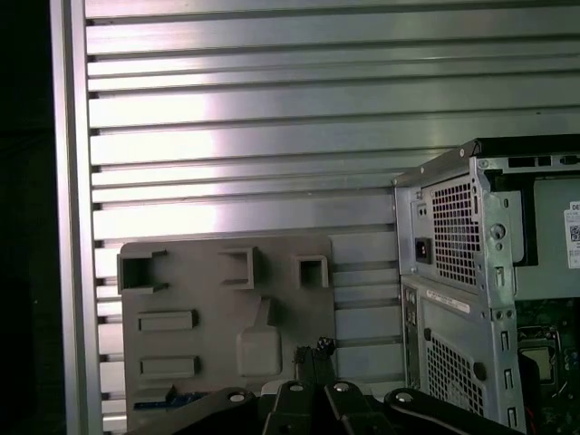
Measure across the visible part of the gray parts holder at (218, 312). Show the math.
Real span ≈ 21.6 cm
Opposite edges: (124, 336), (334, 326)
Span in the image = √((334 - 124)² + (336 - 326)²) = 210 px
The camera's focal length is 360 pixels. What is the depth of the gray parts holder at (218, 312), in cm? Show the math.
Distance = focal length · real span / span in the image = 360 · 21.6 / 210 = 37.0 cm
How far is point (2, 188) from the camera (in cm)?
117.4
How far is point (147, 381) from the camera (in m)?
0.361
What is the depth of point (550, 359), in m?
0.359
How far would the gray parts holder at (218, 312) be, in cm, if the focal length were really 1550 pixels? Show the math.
Distance = focal length · real span / span in the image = 1550 · 21.6 / 210 = 159.4 cm
